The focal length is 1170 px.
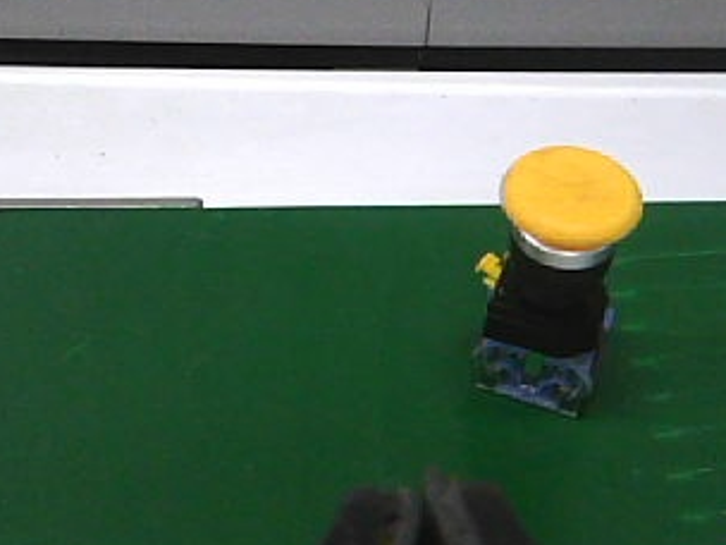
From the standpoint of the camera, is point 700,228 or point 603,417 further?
point 700,228

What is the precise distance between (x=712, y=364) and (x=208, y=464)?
0.522 ft

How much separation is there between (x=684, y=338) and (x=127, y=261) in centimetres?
18.2

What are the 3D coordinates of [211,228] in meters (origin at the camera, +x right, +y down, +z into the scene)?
(-0.051, -0.015, 0.401)

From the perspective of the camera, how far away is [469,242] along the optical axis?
40.1 cm

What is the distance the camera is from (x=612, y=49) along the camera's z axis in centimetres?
59.7

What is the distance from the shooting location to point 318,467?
332 millimetres

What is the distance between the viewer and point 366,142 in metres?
0.55

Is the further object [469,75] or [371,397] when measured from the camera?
[469,75]

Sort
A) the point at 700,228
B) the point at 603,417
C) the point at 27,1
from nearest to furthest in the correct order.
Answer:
1. the point at 603,417
2. the point at 700,228
3. the point at 27,1

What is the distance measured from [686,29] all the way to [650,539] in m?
0.35

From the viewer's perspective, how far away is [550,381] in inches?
13.51

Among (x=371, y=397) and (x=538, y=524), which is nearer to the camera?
(x=538, y=524)

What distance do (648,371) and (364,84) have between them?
0.27 m

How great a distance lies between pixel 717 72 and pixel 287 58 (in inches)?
8.92

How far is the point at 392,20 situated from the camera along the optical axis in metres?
0.58

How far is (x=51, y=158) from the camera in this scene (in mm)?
529

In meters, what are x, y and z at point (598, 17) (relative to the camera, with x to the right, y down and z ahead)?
(0.117, -0.127, 0.582)

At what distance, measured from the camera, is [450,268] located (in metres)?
0.39

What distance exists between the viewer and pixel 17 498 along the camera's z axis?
0.32 meters

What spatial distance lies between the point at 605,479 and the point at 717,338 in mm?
72

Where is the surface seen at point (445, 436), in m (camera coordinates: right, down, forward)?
(0.024, 0.048, 0.342)

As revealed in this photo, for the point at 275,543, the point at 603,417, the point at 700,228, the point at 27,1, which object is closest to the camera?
the point at 275,543
